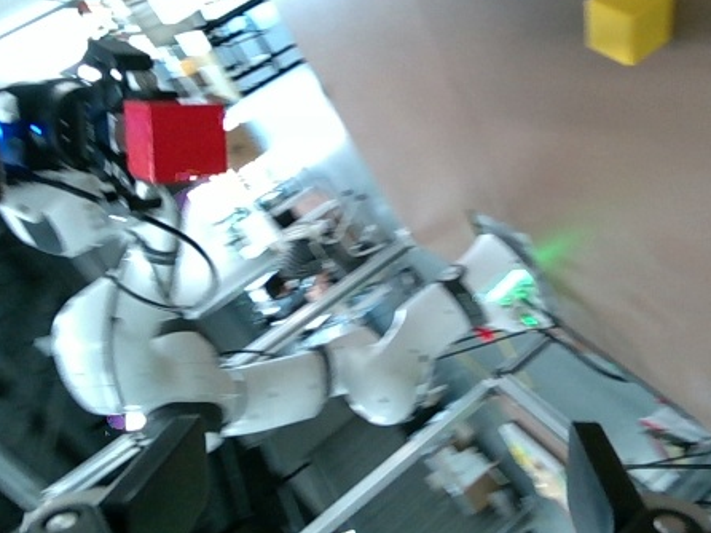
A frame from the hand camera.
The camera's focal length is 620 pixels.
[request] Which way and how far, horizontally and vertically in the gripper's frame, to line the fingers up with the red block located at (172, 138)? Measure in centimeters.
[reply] Shift 11.3 cm to the left and 7.9 cm up.
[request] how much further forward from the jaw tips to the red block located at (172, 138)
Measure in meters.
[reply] 0.141 m.
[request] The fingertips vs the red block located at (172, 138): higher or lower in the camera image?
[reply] The fingertips are lower in the camera image.
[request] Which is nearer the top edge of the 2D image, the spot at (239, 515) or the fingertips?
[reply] The fingertips are closer to the top edge than the spot at (239, 515).
